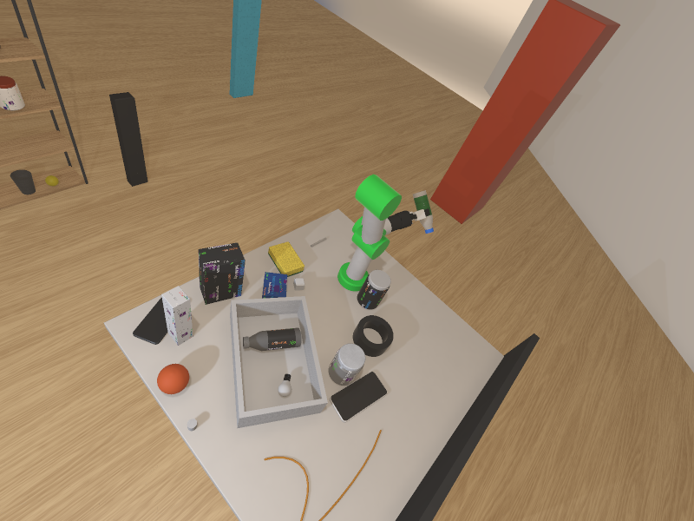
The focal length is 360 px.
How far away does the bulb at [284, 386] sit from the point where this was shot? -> About 87.1 cm
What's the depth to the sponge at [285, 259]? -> About 113.1 cm
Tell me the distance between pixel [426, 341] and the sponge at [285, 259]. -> About 51.5 cm
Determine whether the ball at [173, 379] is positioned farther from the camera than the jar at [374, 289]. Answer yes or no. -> No
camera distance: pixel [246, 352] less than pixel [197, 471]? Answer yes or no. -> Yes
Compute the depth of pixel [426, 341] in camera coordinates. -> About 112.2 cm
